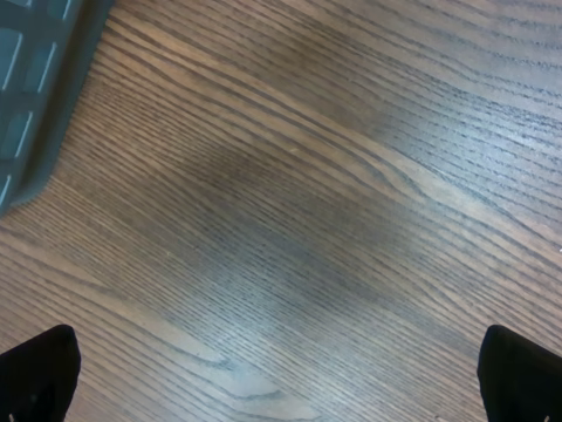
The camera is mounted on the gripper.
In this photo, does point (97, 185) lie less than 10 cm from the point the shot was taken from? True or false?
False
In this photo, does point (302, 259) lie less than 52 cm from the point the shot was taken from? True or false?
True
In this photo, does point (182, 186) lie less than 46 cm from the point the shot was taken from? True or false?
True
